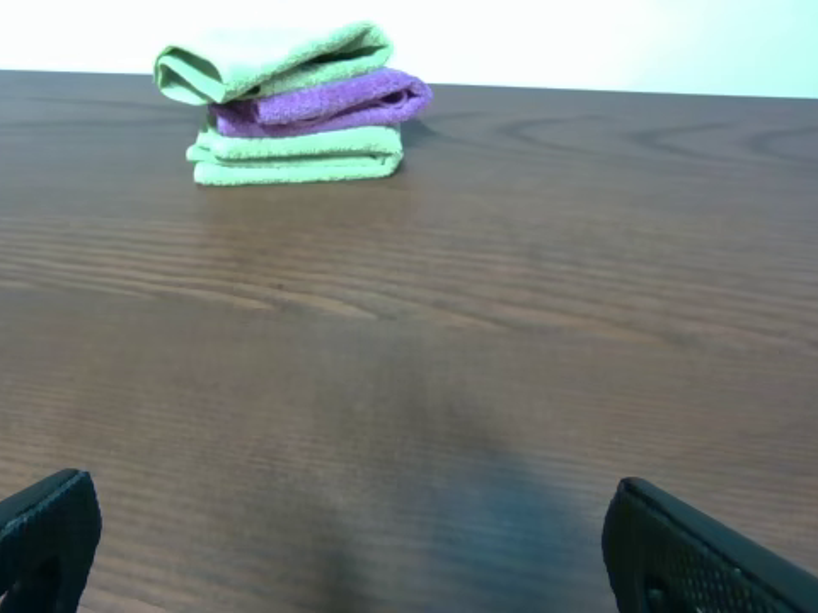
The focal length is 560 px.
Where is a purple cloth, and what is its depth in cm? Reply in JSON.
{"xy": [379, 99], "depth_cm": 41.8}
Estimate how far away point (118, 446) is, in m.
0.262
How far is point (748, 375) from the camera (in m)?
0.283
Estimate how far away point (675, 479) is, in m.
0.243
